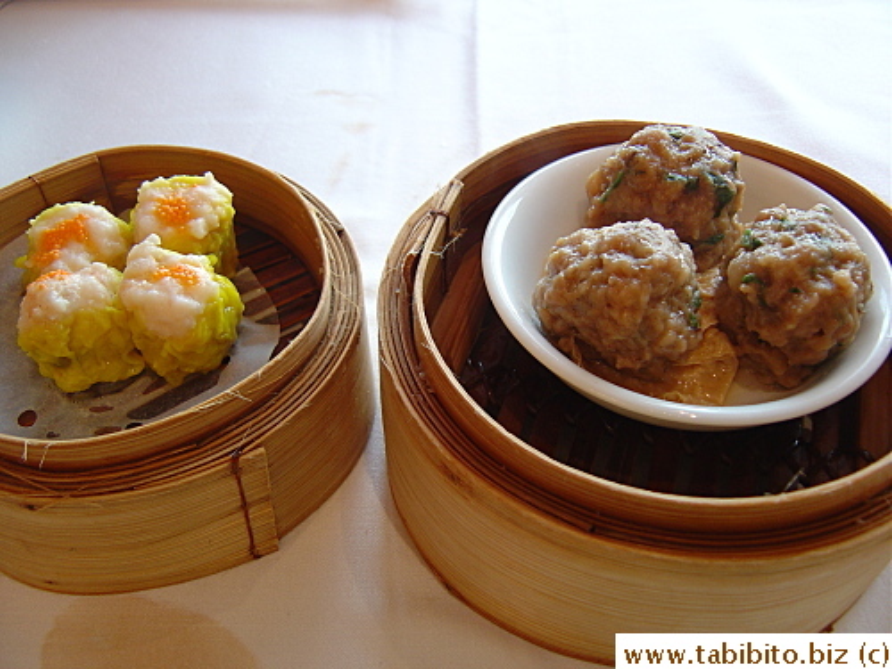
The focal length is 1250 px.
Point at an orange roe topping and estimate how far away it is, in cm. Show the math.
Pixel: (59, 239)
Opposite edges: (34, 261), (86, 216)
Size in the image = sqrt((86 - 34)^2 + (261 - 216)^2) = 69 px
Real size ≈ 2.1 cm
Distance from the camera = focal length * real size / size in the image = 1250 * 2.1 / 69 = 38.0 cm
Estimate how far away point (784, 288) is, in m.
0.337
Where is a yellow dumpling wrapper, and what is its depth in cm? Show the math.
Pixel: (179, 311)
Opposite edges: (143, 241), (209, 370)
Size in the image = sqrt((209 - 143)^2 + (370 - 241)^2) = 145 px
Real size ≈ 4.3 cm
Distance from the camera = focal length * real size / size in the image = 1250 * 4.3 / 145 = 37.1 cm
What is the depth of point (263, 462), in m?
0.343
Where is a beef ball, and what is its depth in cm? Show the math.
Pixel: (621, 297)
Opposite edges: (539, 280), (696, 313)
Size in the image = sqrt((696 - 539)^2 + (313 - 280)^2) = 160 px
Real size ≈ 4.3 cm
Distance from the camera = focal length * real size / size in the image = 1250 * 4.3 / 160 = 33.6 cm
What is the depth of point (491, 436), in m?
0.319
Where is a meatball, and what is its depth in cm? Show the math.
Pixel: (792, 293)
Opposite edges: (769, 382), (817, 206)
Size in the image = sqrt((817 - 769)^2 + (382 - 206)^2) = 182 px
Real size ≈ 5.0 cm
Distance from the camera = focal length * real size / size in the image = 1250 * 5.0 / 182 = 34.3 cm
